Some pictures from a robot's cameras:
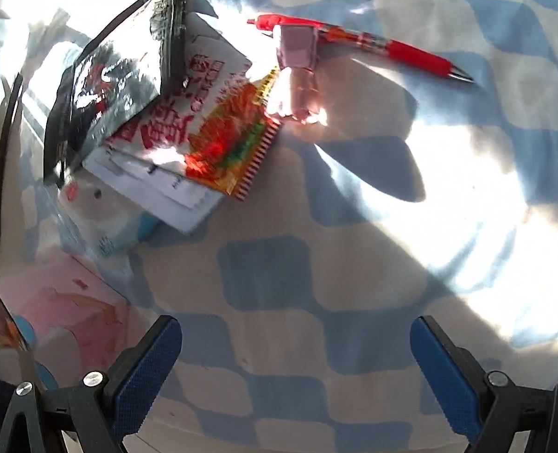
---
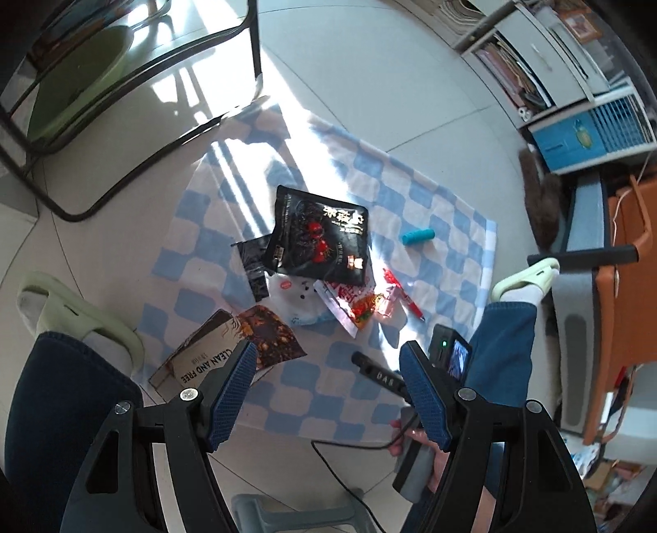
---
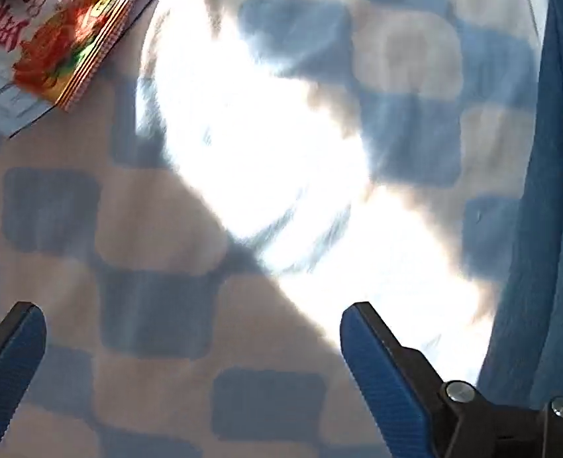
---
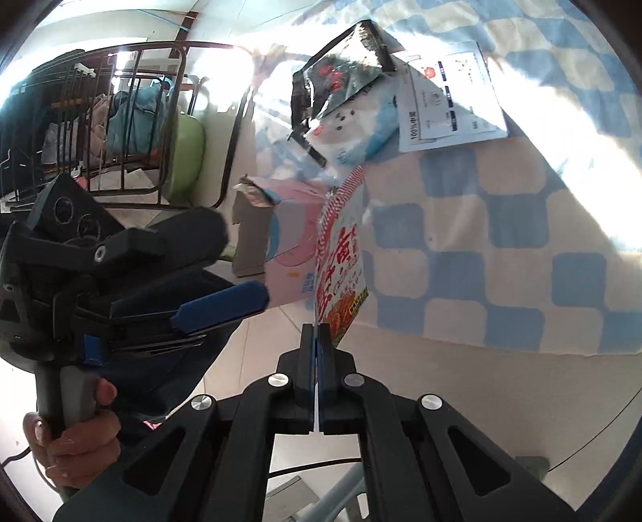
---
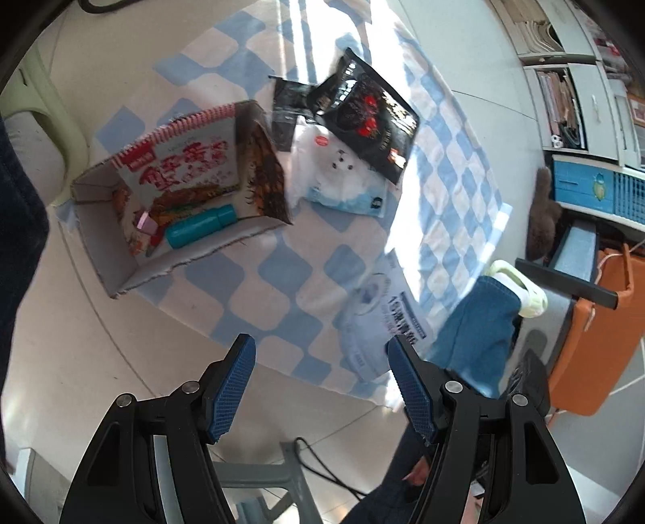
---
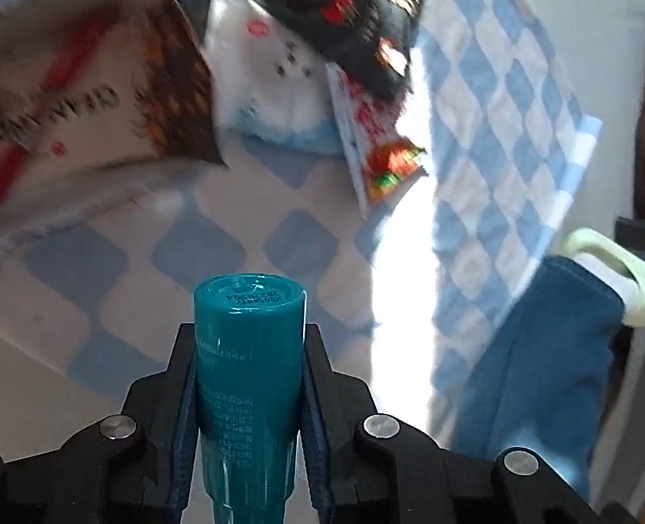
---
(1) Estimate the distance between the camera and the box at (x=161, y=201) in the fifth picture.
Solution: 159 mm
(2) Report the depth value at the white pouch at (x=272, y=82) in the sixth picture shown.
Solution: 272 mm
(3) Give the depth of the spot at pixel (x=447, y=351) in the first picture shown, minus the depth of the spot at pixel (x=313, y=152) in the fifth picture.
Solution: -145 mm
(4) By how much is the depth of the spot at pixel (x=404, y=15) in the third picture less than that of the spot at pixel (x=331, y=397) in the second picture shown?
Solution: 168 mm
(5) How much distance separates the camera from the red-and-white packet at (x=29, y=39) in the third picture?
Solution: 166 mm
